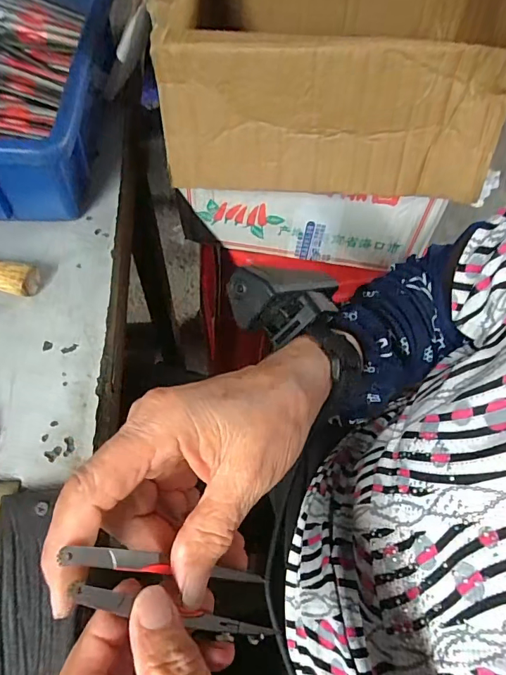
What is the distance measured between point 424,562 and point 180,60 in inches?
15.60

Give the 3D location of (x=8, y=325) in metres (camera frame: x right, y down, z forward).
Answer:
(-0.177, -0.006, 0.316)

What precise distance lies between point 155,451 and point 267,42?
13.32 inches

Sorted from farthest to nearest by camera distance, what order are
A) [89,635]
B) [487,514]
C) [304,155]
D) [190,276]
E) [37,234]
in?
1. [190,276]
2. [304,155]
3. [37,234]
4. [487,514]
5. [89,635]

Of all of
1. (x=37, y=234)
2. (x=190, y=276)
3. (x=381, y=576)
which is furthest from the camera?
(x=190, y=276)

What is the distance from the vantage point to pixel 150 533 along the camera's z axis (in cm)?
17.1

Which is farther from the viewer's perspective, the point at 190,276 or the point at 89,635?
the point at 190,276

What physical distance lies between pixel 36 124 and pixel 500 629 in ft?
1.62

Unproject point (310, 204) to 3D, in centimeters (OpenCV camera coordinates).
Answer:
(6.0, -13.5, 48.9)

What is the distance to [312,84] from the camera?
37.3cm

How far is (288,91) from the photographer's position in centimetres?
38.1

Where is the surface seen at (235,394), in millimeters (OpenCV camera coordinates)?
(-8, 25, 181)

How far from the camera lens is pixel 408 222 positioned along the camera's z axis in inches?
19.41

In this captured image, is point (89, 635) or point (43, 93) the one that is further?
point (43, 93)

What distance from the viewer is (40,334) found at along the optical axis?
1.020 feet

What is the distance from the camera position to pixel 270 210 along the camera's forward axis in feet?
1.66

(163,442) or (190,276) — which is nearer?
(163,442)

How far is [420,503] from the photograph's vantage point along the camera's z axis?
21.9 cm

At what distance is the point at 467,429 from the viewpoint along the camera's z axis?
0.701ft

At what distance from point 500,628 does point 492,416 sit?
92 mm

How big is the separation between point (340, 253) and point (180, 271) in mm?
817

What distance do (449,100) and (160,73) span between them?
229 millimetres

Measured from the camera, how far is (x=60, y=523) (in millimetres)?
141
